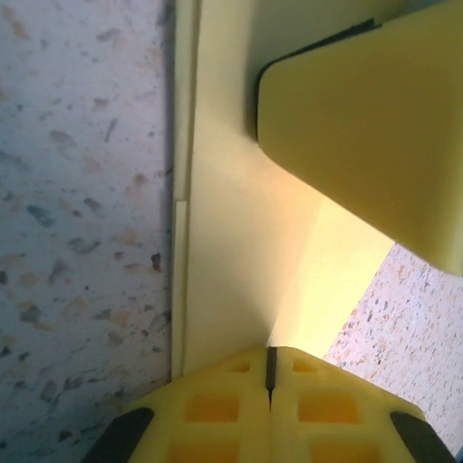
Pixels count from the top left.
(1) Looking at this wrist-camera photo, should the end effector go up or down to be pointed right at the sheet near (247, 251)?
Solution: Up.
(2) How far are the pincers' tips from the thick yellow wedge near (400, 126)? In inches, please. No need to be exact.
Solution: About 3 inches.
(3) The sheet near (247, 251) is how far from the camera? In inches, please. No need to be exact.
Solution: About 3 inches.
